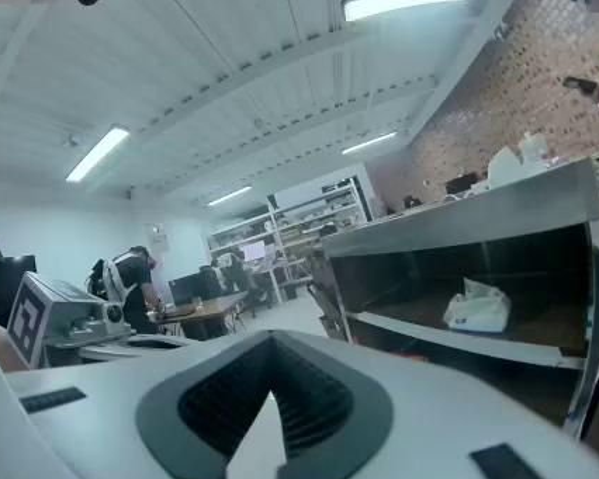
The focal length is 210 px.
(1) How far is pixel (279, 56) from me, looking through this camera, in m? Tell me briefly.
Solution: 2.07 meters, roughly.
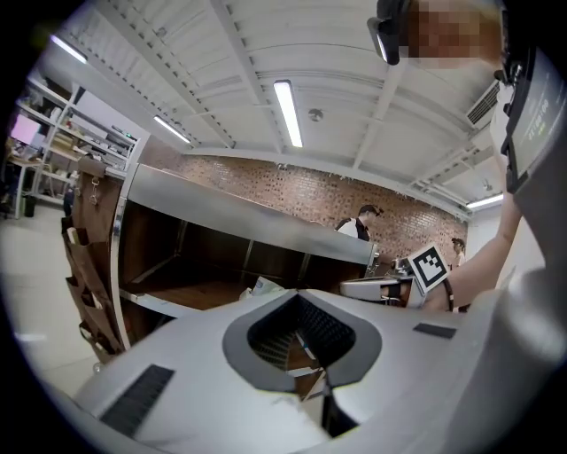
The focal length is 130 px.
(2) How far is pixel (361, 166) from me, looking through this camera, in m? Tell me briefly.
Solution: 3.07 meters, roughly.
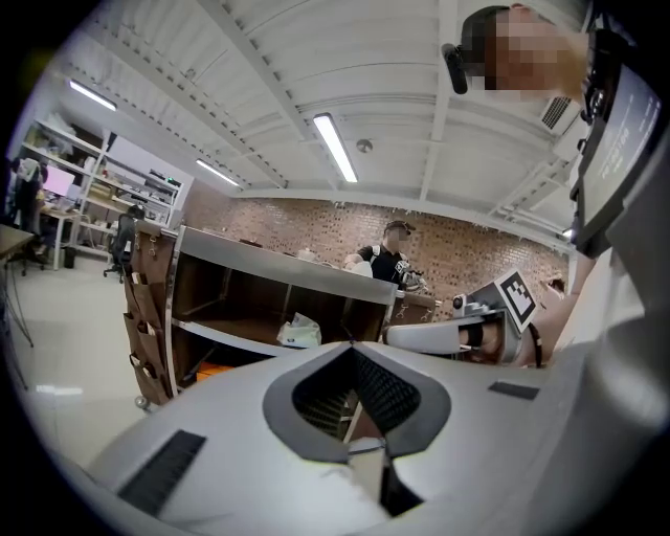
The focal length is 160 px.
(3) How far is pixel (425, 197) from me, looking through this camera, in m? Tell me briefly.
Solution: 2.92 meters, roughly.
